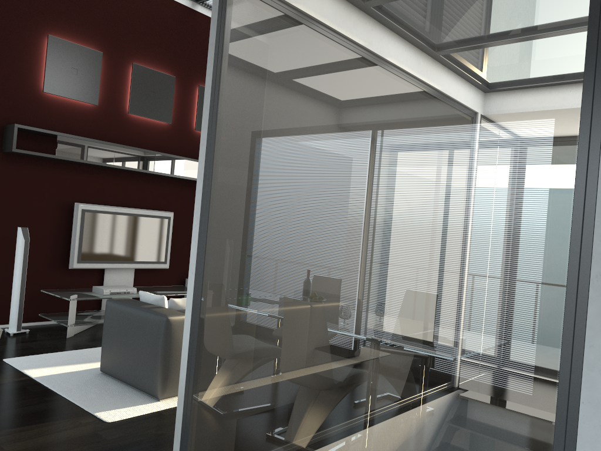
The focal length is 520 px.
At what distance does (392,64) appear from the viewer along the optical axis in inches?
75.9

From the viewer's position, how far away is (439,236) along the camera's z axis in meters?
1.77

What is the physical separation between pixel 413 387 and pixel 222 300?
1.03 meters

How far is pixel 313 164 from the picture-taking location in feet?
7.05

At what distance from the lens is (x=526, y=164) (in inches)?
62.8

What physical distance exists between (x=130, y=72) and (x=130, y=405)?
15.4 feet

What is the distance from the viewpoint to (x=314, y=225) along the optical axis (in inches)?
83.6

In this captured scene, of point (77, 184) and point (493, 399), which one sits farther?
point (77, 184)

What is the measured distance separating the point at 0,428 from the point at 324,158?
9.08 ft

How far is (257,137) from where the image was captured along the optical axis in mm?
2372

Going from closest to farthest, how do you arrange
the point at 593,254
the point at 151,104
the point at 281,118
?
1. the point at 593,254
2. the point at 281,118
3. the point at 151,104

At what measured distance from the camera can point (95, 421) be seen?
3509mm

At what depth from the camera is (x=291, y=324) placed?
217 cm

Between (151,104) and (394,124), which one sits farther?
(151,104)

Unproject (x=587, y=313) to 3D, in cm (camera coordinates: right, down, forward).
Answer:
(80, 25, 146)

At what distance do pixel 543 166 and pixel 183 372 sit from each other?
1.91 metres

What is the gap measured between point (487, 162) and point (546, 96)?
0.84 feet

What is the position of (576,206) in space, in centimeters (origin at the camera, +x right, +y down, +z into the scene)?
(79, -5, 149)

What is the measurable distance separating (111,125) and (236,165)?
4961 millimetres

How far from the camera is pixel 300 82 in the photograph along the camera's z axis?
7.29 feet

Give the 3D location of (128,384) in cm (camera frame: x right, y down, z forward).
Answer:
(-140, 130, 425)

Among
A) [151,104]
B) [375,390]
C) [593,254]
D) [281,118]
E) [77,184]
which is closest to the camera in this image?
[593,254]

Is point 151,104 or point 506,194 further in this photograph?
point 151,104
